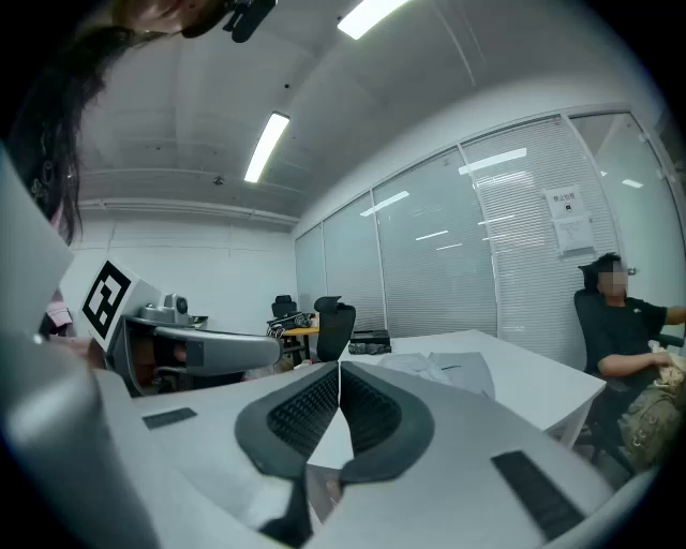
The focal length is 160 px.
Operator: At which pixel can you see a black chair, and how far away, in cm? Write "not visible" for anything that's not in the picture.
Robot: (334,323), 138 centimeters
